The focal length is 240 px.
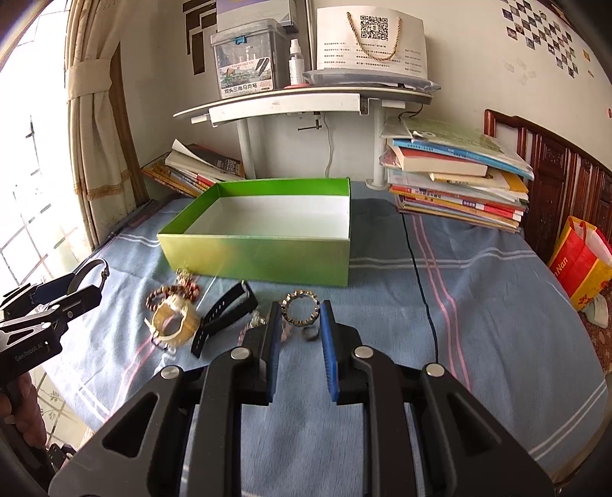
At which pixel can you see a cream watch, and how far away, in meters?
(172, 319), 0.265 meters

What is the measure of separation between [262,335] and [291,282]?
218mm

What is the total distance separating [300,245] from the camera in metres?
0.27

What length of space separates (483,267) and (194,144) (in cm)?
80.6

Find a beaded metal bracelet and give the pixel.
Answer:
[300, 303]

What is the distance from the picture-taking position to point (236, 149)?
0.65m

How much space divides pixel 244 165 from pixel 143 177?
0.31 meters

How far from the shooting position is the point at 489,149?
30.1 cm

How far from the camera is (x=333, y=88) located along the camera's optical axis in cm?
28.5

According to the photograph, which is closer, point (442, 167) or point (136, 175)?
point (442, 167)

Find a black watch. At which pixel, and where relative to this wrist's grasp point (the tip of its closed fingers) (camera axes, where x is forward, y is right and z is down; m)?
(226,317), offset (0.118, -0.087, 0.042)

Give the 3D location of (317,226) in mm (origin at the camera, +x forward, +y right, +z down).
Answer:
(415, 26, -38)

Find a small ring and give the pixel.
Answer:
(311, 335)

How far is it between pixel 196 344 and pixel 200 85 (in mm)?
698

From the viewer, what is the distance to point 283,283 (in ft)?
1.02

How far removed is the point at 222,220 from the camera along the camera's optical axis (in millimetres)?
458

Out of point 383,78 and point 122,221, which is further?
point 122,221

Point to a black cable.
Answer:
(419, 284)

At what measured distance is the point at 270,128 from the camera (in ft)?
1.96

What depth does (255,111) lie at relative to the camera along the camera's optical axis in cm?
31.7

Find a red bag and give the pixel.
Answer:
[581,260]

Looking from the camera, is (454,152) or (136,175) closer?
(454,152)

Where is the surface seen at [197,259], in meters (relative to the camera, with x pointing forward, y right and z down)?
(0.312, -0.150, 0.016)
